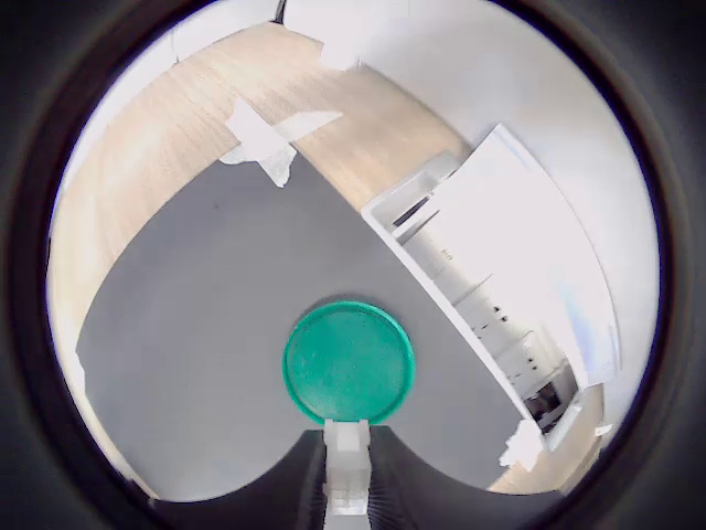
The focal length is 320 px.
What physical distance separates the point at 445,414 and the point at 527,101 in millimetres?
248

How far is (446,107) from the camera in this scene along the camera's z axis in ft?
0.759

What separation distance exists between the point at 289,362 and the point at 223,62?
1.233 ft

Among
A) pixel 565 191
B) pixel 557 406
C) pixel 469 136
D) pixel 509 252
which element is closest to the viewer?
pixel 565 191

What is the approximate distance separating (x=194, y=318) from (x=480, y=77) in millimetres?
286

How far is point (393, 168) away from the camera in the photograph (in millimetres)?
243

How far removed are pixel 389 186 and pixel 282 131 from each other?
0.105 m

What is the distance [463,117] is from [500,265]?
149 millimetres

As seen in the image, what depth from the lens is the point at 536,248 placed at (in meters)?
0.232

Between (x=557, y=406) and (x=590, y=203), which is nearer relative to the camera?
(x=590, y=203)

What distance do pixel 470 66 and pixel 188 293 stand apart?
0.281 meters

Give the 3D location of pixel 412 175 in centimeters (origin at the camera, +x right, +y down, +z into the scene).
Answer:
(4.6, -8.1, 24.4)

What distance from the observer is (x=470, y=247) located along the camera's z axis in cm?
28.6

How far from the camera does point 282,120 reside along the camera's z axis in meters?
0.240

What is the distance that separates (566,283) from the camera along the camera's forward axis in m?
0.219

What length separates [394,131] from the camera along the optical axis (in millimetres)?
253

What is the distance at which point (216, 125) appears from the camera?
0.755 feet

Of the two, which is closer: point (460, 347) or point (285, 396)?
point (285, 396)

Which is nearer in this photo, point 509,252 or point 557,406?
point 509,252

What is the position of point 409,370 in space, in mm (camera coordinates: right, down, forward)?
(36, 64, 198)

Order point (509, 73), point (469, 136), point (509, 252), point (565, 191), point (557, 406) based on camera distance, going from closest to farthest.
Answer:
point (509, 73), point (565, 191), point (469, 136), point (509, 252), point (557, 406)

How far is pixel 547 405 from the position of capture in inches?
12.29

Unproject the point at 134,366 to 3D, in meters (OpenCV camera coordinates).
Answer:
(-0.185, 0.077, 0.169)
